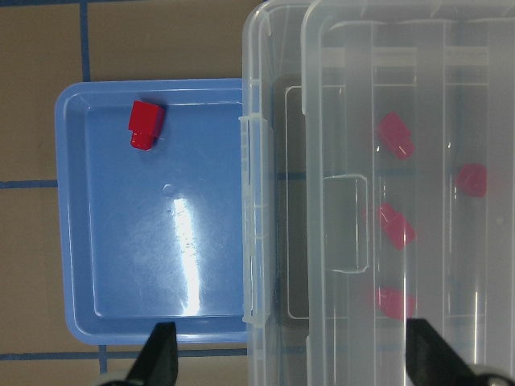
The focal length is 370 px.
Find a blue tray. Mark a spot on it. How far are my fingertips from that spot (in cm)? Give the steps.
Where the fingertips would meet: at (288, 328), depth ~ 16.0 cm
Blue tray: at (150, 219), depth ~ 49.8 cm
Forward = object depth - fingertip depth = 49.8 - 16.0 = 33.8 cm
Right of the fingertips ~ -15.8 cm
Down from the fingertips ~ -2.5 cm
Straight-line distance = sqrt(forward**2 + right**2 + down**2) = sqrt(33.8**2 + (-15.8)**2 + (-2.5)**2) = 37.4 cm
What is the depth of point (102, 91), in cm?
46.4
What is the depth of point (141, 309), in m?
0.505
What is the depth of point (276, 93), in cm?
48.3
